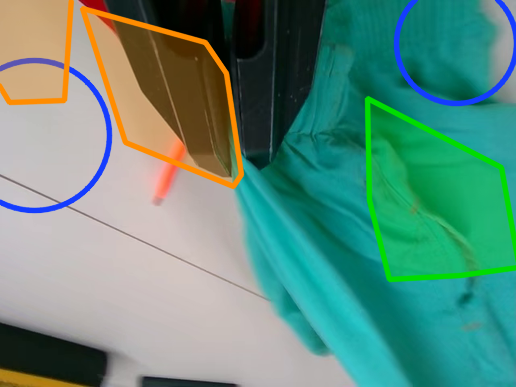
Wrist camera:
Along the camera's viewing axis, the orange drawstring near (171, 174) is 19.9 cm out.
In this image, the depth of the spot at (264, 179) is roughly 8.6 cm.
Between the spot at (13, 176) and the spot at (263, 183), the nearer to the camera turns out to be the spot at (263, 183).
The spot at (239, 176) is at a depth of 8.4 cm.
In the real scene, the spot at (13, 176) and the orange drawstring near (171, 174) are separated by 10.4 cm, point to point.
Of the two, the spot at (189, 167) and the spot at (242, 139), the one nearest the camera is the spot at (242, 139).
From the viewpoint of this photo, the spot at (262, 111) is 6.5 cm away.
